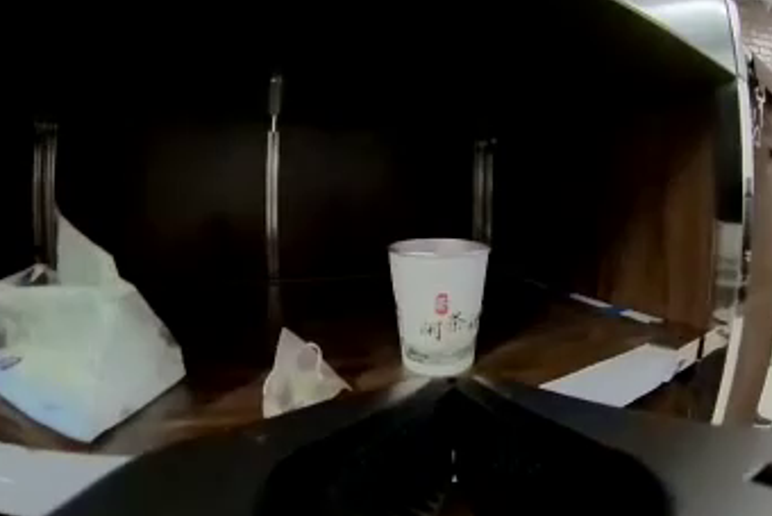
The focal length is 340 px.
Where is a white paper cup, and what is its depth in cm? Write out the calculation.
Position in the image: (439, 308)
Endpoints: (396, 308), (480, 308)
Size in pixels = 480 − 396 = 84 px
Physical size ≈ 5.3 cm
Distance = focal length × physical size ÷ size in pixels = 340 × 5.3 ÷ 84 = 21.5 cm
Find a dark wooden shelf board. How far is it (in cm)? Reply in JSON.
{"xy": [598, 348], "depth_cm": 21.9}
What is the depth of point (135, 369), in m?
0.16
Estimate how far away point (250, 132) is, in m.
0.43
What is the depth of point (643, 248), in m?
0.31
